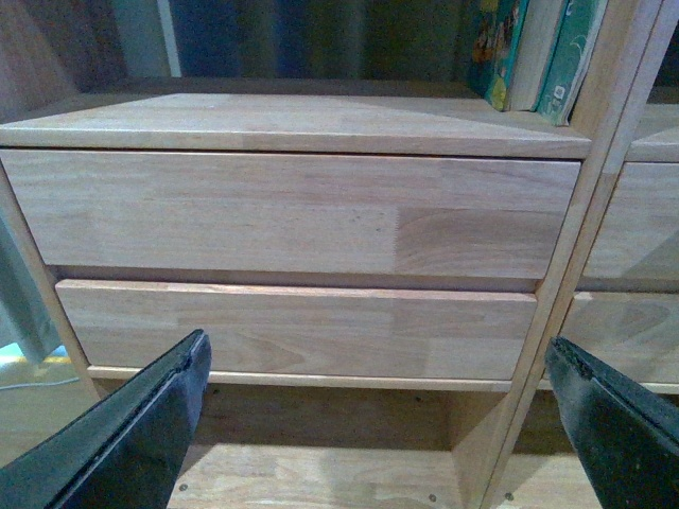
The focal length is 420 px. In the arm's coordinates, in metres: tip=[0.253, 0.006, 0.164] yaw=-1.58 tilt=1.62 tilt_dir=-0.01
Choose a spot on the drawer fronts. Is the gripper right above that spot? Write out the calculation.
Drawer fronts: pixel (298, 212)
Where the gripper would land: (367, 460)
Error right in the picture ≈ -0.047 m
Error up in the picture ≈ 0.324 m
Picture right, in the arm's axes = (cos(yaw), sin(yaw)) = (cos(-1.58), sin(-1.58)) = (-0.009, -1.000)
Picture up, in the arm's axes = (-sin(yaw), cos(yaw)) = (1.000, -0.009)
Move = error right × picture right + error up × picture up = -0.047 × (-0.009, -1.000) + 0.324 × (1.000, -0.009) = (0.324, 0.044) m
Goal = tip + move = (0.253, 0.006) + (0.324, 0.044) = (0.577, 0.050) m
Length of the move = √(0.324² + 0.044²) = 0.327 m
Lined up (within 0.02 m)? 0.327 ≥ 0.02, so no
